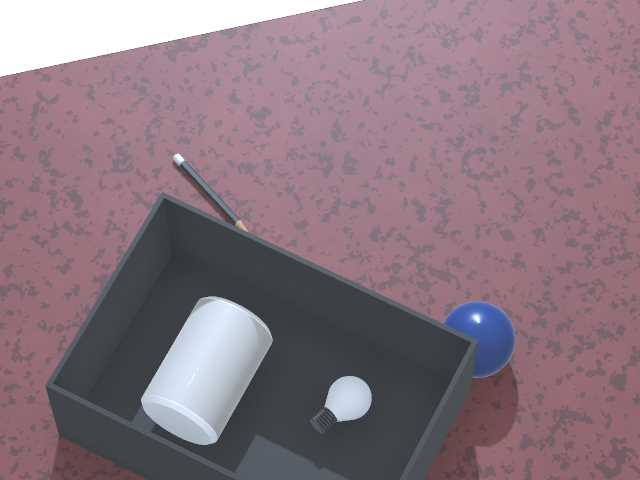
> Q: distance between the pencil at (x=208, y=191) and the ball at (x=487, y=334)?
0.3 metres
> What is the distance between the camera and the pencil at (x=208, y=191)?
2.1 metres
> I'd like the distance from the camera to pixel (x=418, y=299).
2.1 metres
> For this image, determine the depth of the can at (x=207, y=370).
2.0 metres
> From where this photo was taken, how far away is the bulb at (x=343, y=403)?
2.0 metres
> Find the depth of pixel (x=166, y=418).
2.0 metres
